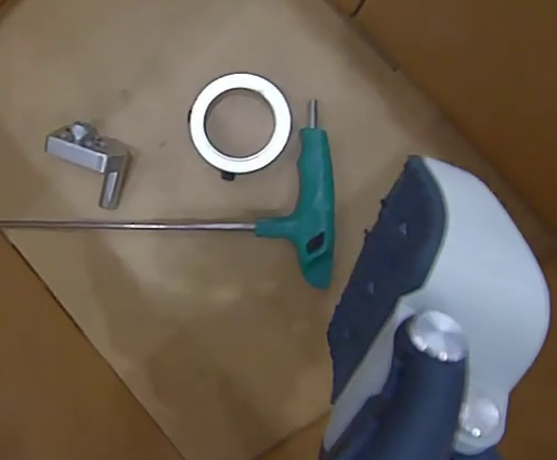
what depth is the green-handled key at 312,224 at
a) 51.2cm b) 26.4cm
b) 26.4cm
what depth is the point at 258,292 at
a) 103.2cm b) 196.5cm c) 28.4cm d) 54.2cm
c) 28.4cm
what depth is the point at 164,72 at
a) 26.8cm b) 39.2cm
a) 26.8cm
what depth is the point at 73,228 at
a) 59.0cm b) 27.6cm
b) 27.6cm
